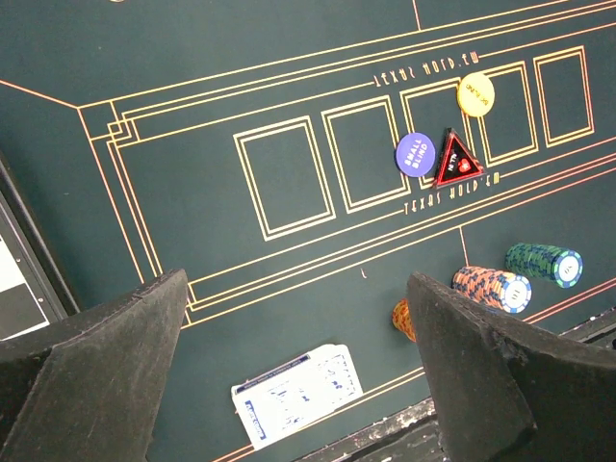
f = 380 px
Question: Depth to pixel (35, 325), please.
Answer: roughly 29.9 centimetres

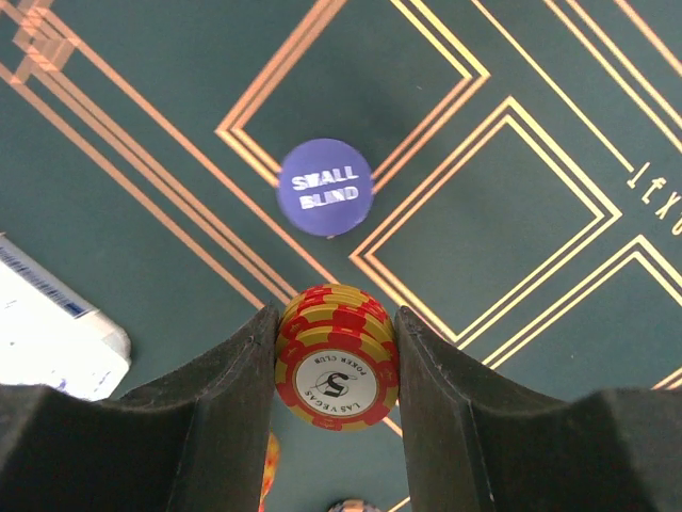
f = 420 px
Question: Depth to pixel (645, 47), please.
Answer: roughly 17.9 centimetres

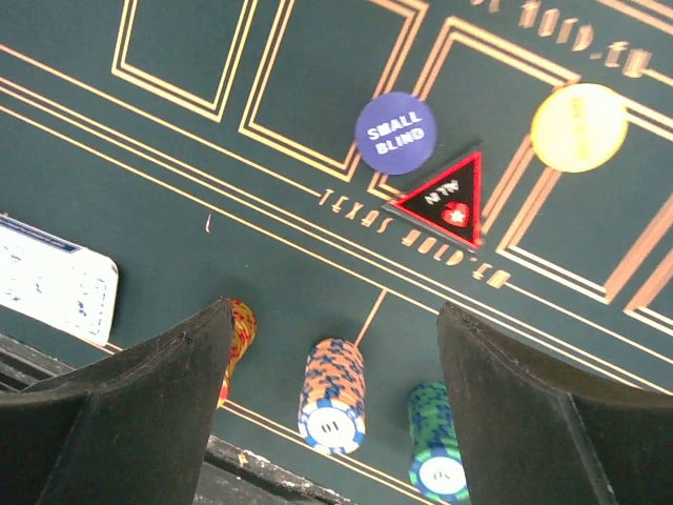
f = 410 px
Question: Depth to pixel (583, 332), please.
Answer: roughly 27.2 centimetres

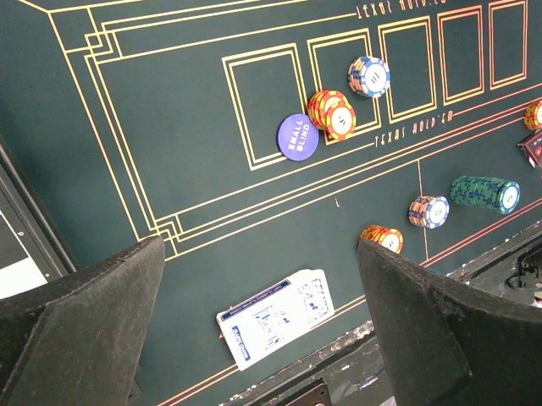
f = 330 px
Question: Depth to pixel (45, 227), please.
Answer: roughly 25.8 centimetres

